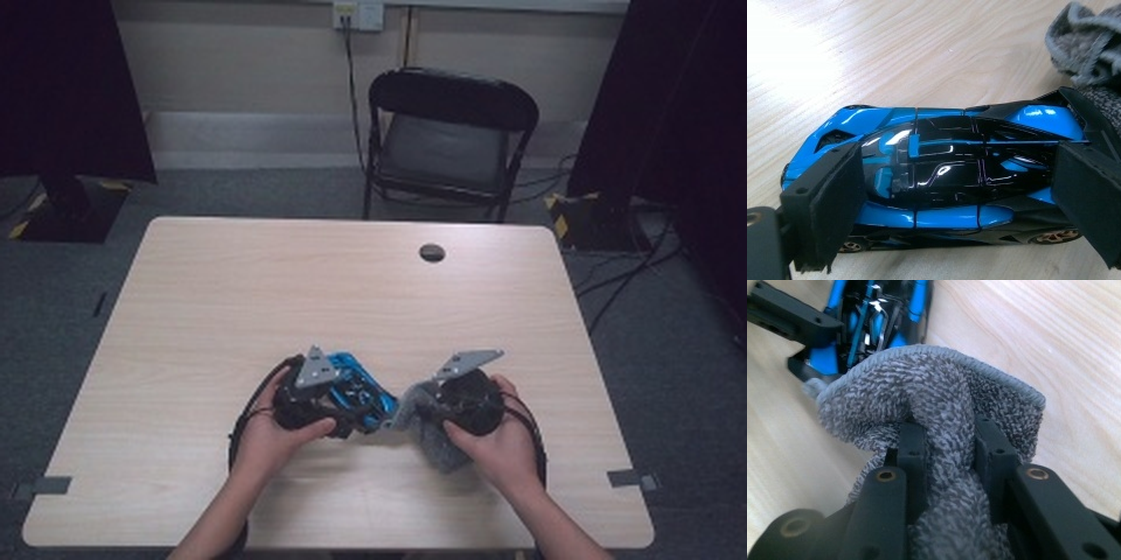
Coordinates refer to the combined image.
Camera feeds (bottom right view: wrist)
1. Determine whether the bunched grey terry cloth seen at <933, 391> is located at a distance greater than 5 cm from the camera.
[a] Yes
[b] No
[a] Yes
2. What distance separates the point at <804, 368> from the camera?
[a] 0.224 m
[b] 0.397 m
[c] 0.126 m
[c] 0.126 m
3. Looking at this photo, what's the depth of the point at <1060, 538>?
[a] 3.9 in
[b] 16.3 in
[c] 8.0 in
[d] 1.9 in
[d] 1.9 in
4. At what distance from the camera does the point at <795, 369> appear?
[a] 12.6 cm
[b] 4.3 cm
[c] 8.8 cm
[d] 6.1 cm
[a] 12.6 cm
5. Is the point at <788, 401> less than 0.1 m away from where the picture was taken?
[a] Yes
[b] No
[b] No
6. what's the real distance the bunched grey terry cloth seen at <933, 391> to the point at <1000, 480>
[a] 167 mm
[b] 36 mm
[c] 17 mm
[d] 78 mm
[b] 36 mm
